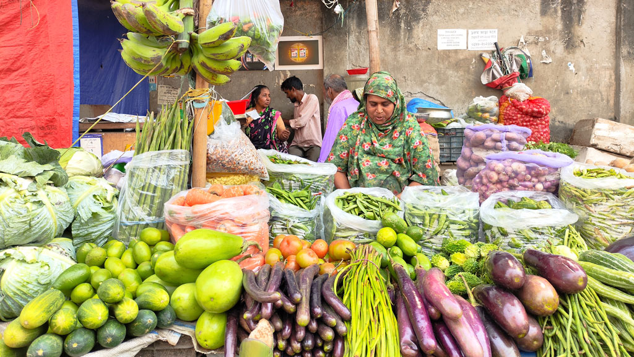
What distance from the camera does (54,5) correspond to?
3.91m

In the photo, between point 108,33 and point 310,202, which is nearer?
point 310,202

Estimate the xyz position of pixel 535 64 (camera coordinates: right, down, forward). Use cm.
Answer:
(412, -215, 708)

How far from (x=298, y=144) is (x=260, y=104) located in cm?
94

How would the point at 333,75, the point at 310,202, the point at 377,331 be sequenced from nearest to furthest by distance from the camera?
the point at 377,331 < the point at 310,202 < the point at 333,75

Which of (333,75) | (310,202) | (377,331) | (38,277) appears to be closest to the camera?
(377,331)

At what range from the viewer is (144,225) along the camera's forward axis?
2436mm

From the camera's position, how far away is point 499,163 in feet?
9.24

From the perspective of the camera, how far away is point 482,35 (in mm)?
6996

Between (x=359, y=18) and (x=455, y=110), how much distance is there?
8.15 ft

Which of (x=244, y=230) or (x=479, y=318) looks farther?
(x=244, y=230)

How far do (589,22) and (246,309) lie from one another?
8313 millimetres

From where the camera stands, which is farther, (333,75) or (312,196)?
(333,75)

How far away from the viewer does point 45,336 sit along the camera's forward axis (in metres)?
1.50

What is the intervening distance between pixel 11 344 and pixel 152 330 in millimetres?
512

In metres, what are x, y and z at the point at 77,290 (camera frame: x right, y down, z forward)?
(-1.06, 0.50, 1.66)

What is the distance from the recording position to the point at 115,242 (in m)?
2.15

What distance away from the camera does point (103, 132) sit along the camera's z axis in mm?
4711

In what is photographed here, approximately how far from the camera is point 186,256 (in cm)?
173

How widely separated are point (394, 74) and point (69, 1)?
5.09 m

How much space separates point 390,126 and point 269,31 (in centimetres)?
129

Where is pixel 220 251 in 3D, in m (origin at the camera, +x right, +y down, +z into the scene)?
(-0.46, 0.35, 1.80)

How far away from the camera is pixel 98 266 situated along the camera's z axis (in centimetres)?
198
